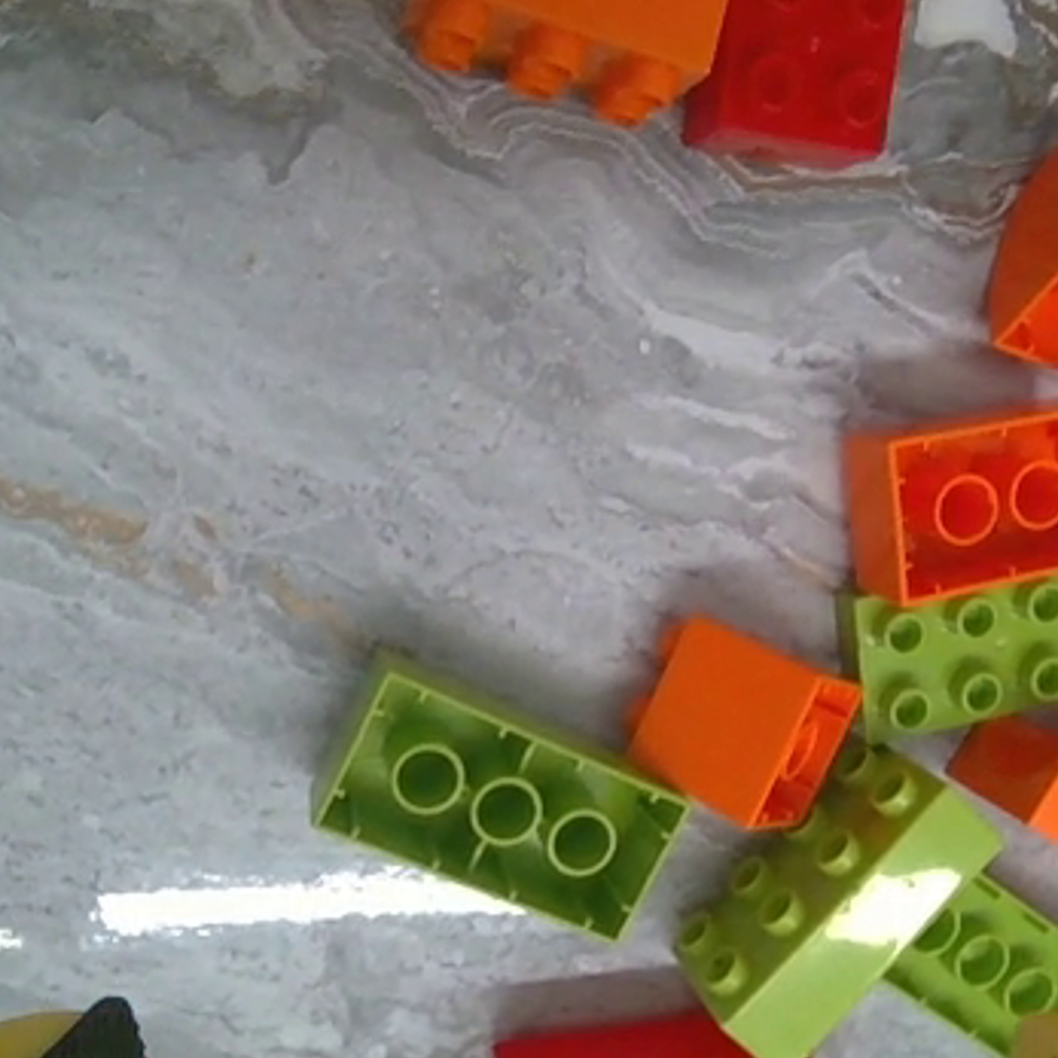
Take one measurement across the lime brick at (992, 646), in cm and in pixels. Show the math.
Actual size ~ 2.7 cm
Edges: (986, 592), (1000, 716)
Size in the image = sqrt((1000 - 986)**2 + (716 - 592)**2) = 125 px
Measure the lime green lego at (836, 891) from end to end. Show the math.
Actual size ~ 6.2 cm
Edges: (718, 1021), (939, 780)
Size in the image = sqrt((939 - 718)**2 + (1021 - 780)**2) = 327 px
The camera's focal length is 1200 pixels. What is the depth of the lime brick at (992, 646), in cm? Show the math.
Distance = focal length * actual size / size in the image = 1200 * 2.7 / 125 = 25.9 cm
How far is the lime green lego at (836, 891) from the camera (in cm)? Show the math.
Distance = focal length * actual size / size in the image = 1200 * 6.2 / 327 = 22.8 cm
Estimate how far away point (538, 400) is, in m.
0.226
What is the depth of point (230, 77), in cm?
20.3
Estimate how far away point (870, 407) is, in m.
0.240
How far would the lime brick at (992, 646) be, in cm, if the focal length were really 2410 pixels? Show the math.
Distance = focal length * actual size / size in the image = 2410 * 2.7 / 125 = 52.1 cm
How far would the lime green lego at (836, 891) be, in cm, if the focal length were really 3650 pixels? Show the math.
Distance = focal length * actual size / size in the image = 3650 * 6.2 / 327 = 69.2 cm
